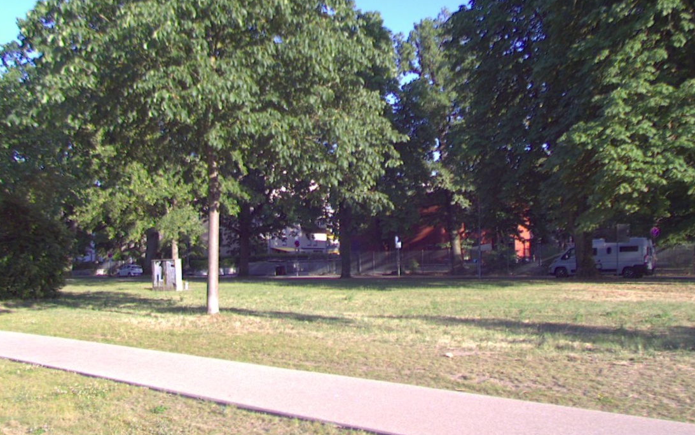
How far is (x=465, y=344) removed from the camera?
880cm

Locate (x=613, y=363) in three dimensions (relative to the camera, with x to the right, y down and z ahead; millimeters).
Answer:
(2871, 1530, 6897)

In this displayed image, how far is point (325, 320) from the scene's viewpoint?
1278 cm

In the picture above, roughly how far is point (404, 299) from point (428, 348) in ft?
35.0

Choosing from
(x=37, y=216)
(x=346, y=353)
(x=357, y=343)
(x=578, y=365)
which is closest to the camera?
(x=578, y=365)

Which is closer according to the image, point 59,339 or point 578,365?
point 578,365

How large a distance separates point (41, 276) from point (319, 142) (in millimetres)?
12971

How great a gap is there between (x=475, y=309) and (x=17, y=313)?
38.8 feet

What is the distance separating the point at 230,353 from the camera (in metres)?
8.87

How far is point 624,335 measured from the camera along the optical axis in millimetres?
9929

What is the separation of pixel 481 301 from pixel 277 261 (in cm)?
5747

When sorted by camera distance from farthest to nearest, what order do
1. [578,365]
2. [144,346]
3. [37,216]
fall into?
[37,216], [144,346], [578,365]

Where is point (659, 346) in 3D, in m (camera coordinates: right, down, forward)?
(4.14, 1.67, 8.54)

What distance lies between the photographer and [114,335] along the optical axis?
11204 millimetres

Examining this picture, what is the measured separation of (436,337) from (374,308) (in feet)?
21.6

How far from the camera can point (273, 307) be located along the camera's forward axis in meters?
16.6

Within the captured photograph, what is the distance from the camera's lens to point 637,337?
9.74 meters

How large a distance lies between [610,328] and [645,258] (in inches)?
1197

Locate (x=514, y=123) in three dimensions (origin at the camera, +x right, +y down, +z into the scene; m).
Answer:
(6.93, -3.78, 27.09)

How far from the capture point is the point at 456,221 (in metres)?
53.9

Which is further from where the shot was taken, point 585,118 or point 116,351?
point 585,118

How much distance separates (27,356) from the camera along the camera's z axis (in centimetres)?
906

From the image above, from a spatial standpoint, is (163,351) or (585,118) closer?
(163,351)
